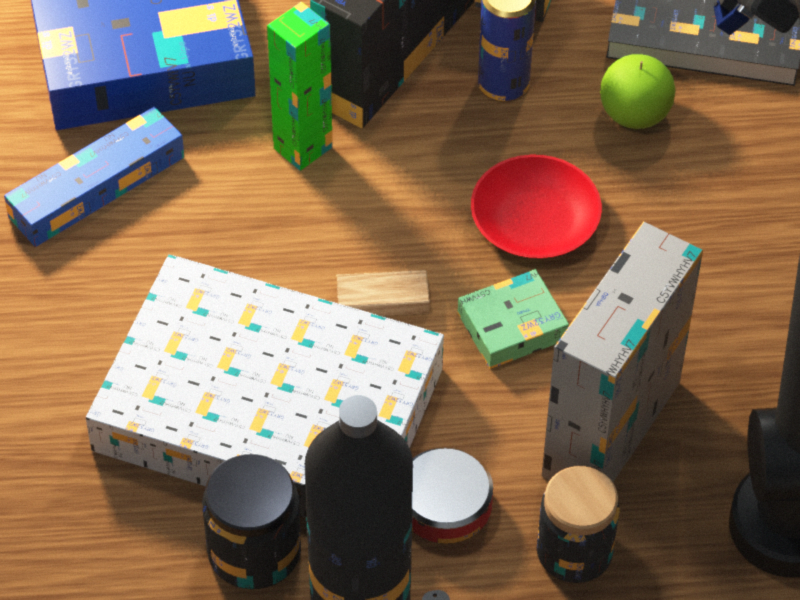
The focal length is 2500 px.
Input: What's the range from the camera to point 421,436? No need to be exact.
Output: about 2.3 m
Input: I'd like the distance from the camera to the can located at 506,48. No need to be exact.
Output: about 2.5 m
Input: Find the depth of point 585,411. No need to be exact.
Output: about 2.2 m
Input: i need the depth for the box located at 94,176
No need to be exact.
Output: about 2.4 m
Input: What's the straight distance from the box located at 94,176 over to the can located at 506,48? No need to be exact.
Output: about 0.4 m
